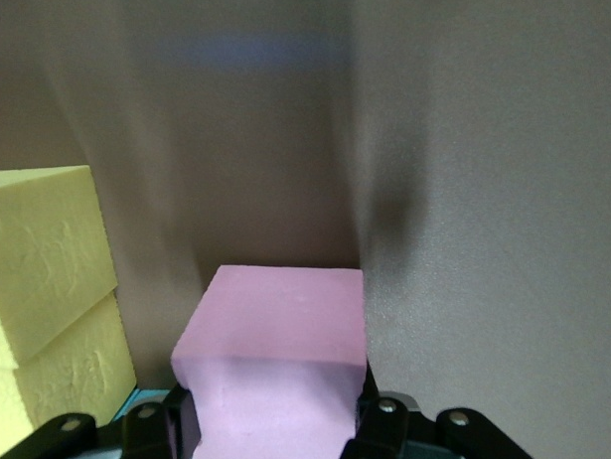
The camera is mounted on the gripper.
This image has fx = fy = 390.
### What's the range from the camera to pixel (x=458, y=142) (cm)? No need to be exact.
15 cm

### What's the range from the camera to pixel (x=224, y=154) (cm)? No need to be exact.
16 cm

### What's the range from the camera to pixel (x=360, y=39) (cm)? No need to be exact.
14 cm

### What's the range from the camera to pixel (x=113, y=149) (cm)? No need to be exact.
17 cm

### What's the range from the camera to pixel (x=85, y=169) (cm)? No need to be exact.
17 cm

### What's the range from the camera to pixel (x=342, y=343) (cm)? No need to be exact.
12 cm

